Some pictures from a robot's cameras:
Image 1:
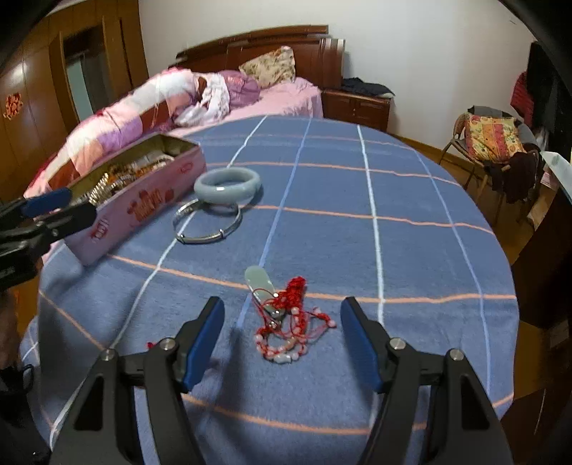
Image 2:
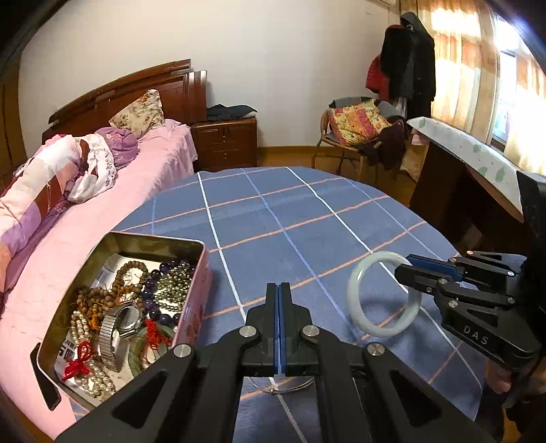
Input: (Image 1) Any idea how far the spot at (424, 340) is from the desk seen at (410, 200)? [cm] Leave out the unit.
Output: 15.5
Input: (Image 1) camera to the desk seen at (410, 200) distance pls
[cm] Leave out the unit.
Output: 20.5
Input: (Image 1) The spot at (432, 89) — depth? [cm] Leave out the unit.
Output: 115.6
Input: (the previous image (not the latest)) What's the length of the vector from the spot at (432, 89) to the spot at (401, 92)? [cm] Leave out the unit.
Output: 29.8
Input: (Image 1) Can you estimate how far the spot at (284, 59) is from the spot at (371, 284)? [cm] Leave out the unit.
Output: 186.9
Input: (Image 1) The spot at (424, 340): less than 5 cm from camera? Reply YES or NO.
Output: NO
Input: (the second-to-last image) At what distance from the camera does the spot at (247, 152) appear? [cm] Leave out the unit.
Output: 29.7
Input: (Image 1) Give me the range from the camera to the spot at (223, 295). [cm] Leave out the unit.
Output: 15.2
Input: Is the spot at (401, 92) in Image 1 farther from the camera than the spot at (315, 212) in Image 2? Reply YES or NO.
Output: YES
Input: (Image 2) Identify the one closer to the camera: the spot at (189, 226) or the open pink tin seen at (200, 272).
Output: open pink tin seen at (200, 272)
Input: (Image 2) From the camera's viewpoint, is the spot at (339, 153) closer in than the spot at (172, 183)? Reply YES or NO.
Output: NO
